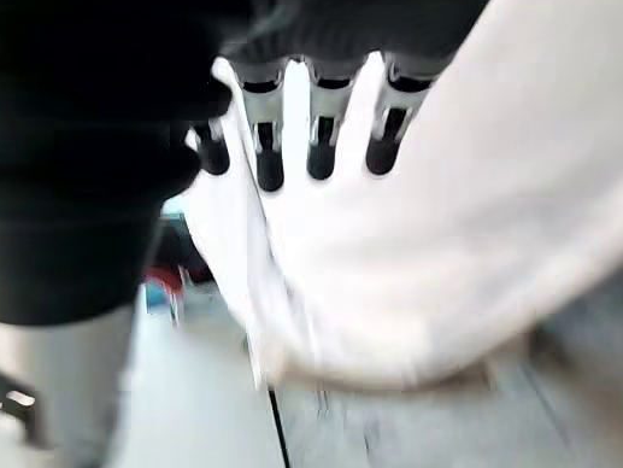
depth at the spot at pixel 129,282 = 3 inches
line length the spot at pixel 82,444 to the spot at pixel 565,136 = 9 inches
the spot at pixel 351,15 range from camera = 3 inches
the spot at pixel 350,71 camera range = 4 inches
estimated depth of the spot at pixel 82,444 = 5 inches
